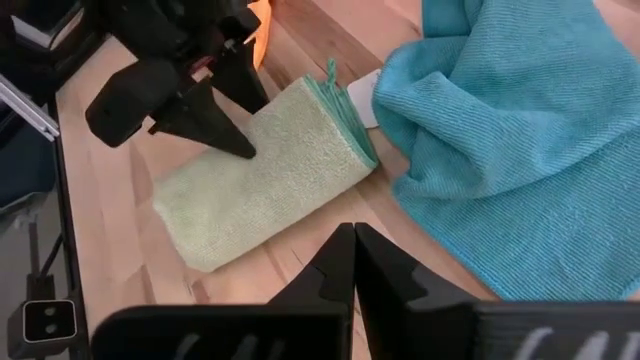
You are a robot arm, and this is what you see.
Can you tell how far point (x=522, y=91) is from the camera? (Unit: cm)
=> Maybe 21.3 cm.
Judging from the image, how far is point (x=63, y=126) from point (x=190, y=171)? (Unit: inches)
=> 15.3 in or so.
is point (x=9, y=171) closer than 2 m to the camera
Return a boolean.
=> True
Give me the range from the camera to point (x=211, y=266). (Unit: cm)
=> Close to 27.8 cm.
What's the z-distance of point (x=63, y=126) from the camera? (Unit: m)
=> Roughly 0.507 m.
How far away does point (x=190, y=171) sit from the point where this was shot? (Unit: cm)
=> Somewhere near 27.3 cm.
